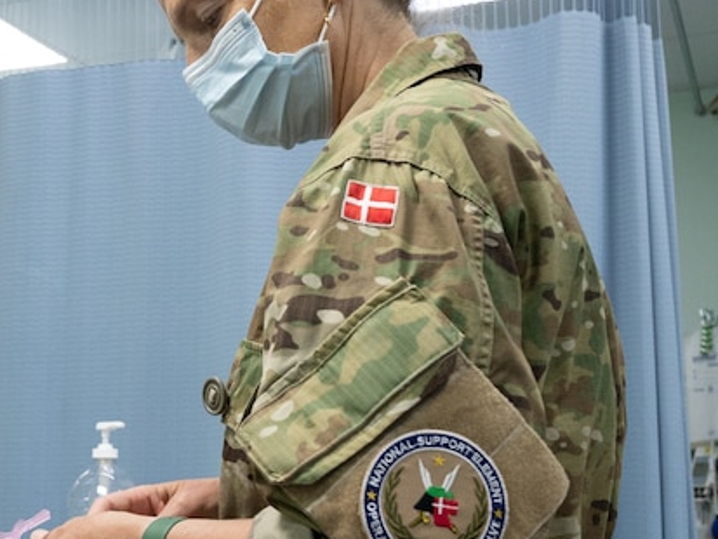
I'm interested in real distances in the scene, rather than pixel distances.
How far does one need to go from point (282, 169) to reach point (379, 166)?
1547 millimetres

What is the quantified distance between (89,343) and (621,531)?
105cm

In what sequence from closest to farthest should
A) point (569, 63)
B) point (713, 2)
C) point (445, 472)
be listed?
1. point (445, 472)
2. point (569, 63)
3. point (713, 2)

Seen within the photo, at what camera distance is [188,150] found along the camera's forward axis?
2601 millimetres

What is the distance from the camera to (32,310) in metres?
2.66

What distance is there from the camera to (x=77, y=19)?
2.71 metres

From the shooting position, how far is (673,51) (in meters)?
5.22

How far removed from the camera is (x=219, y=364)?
249cm

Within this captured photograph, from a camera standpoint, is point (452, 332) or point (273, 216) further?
point (273, 216)

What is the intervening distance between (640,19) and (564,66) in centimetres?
16

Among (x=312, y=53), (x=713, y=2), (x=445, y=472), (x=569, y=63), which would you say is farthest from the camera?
(x=713, y=2)

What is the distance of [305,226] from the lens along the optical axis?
100 centimetres

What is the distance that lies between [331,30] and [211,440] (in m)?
1.36

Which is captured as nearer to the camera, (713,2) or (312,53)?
(312,53)

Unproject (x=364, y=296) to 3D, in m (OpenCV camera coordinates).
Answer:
(0.00, 0.02, 0.94)

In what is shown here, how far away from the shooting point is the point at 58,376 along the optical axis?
103 inches

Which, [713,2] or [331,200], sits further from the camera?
[713,2]

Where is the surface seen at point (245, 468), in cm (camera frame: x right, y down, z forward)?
(-9, 15, 102)

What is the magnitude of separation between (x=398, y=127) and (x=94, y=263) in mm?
1703

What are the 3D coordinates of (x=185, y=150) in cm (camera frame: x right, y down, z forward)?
(-34, -23, 260)

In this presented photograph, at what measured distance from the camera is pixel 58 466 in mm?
2599

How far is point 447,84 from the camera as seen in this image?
44.0 inches

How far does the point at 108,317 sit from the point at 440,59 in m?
1.55
